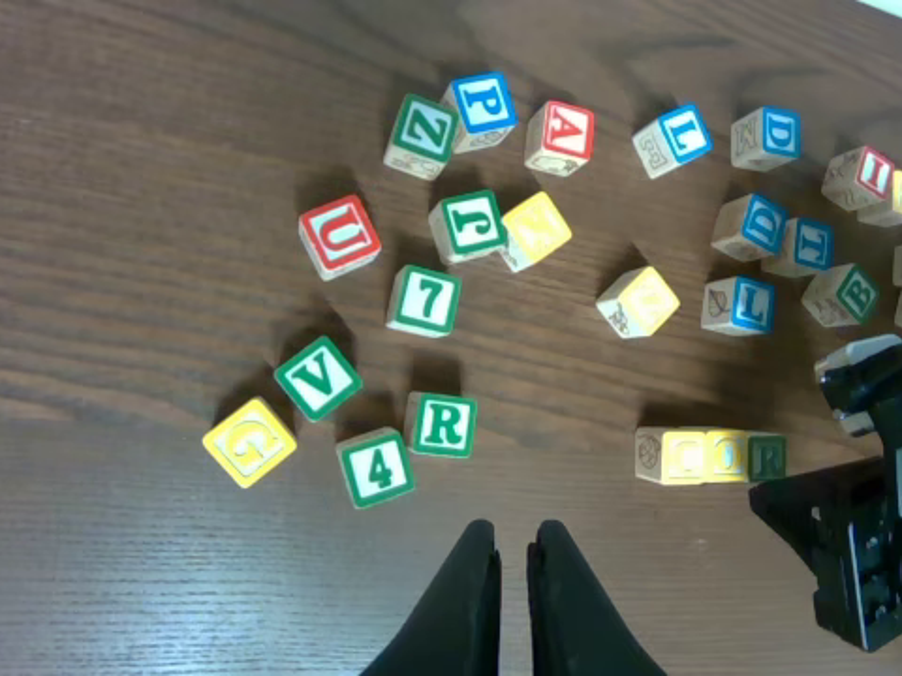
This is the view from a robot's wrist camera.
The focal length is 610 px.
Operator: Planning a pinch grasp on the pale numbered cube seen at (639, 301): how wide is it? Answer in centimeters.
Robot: 3.9 centimeters
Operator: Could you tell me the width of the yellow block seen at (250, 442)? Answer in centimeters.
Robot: 3.1 centimeters
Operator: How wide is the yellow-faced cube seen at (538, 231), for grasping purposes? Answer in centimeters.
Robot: 3.5 centimeters
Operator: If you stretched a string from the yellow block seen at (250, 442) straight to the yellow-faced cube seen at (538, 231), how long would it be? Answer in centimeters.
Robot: 17.8 centimeters
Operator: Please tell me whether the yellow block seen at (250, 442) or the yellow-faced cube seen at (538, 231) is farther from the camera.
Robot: The yellow-faced cube
